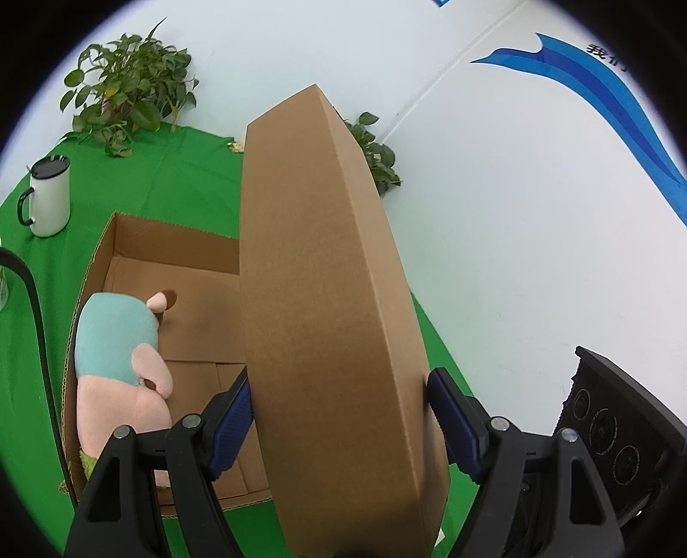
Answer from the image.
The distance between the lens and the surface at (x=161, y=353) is 265 mm.
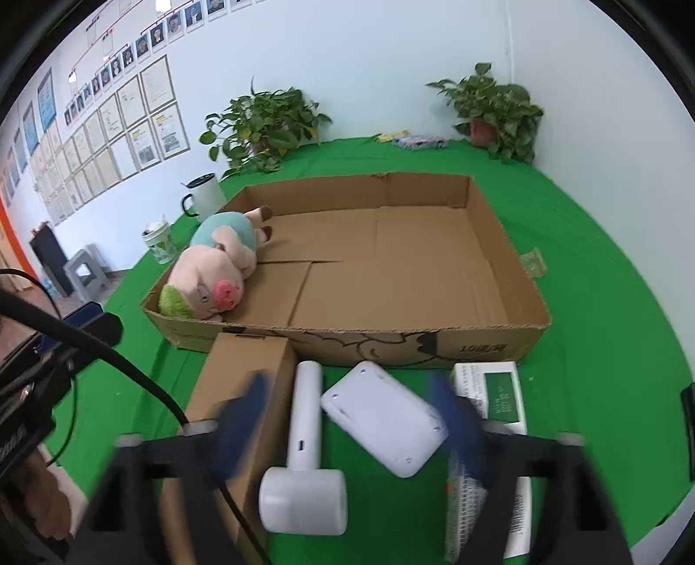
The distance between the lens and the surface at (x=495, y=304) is 278 mm.
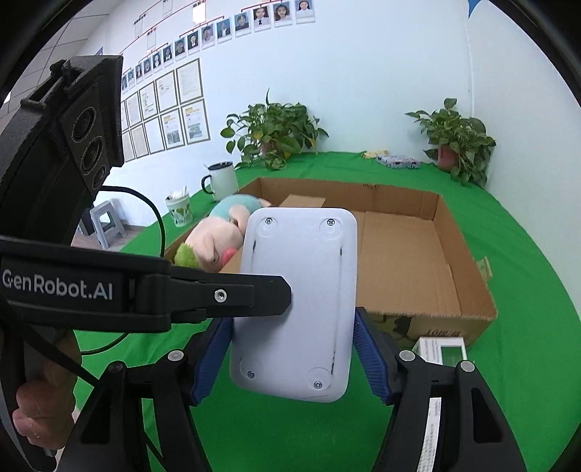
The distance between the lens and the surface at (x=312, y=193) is 542 mm.
